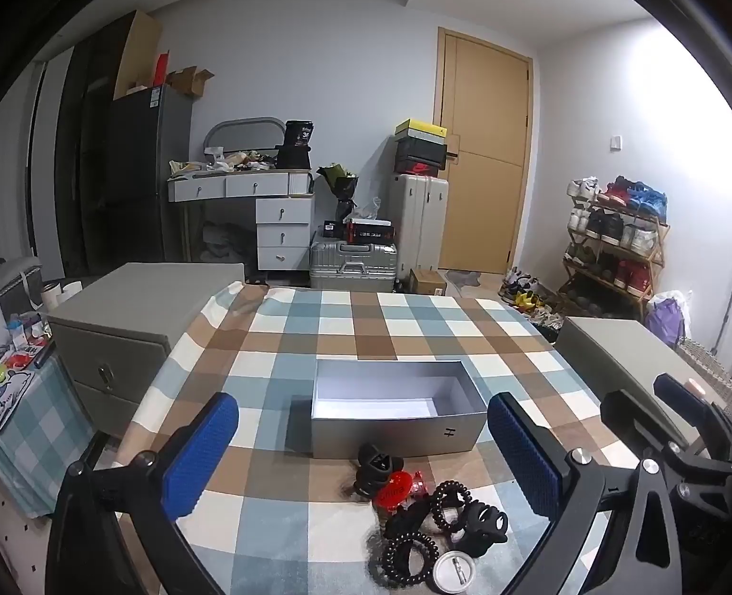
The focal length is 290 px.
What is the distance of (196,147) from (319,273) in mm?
1492

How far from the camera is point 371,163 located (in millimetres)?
2018

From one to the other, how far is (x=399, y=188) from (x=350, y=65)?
1087 millimetres

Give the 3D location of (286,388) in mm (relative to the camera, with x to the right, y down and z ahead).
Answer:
(-107, 121, 369)

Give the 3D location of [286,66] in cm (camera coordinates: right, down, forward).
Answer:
(-58.0, -173.0, 161.6)

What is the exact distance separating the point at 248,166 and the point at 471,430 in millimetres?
1830

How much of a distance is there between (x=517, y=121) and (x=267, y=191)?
2.10m

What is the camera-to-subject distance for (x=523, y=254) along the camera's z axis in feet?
7.79

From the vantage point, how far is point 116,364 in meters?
0.39

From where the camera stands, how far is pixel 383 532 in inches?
7.74

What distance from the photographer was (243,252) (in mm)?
1864

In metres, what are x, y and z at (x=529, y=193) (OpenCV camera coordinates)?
(1.437, -0.938, 2.182)

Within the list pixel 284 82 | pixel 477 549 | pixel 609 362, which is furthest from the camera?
pixel 284 82

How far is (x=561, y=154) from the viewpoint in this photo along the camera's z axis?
1.73 metres

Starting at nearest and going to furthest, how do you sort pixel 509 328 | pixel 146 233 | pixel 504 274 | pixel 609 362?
pixel 609 362 < pixel 509 328 < pixel 146 233 < pixel 504 274

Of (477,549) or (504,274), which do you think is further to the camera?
(504,274)

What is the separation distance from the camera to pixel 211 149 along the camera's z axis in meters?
1.52

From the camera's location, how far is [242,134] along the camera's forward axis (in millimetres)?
1743

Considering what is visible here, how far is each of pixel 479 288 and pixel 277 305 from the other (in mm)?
1797

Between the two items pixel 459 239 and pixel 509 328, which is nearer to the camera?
pixel 509 328

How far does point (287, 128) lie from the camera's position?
4.990 feet

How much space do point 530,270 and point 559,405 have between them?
2.25m

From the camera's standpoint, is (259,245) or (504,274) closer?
(259,245)
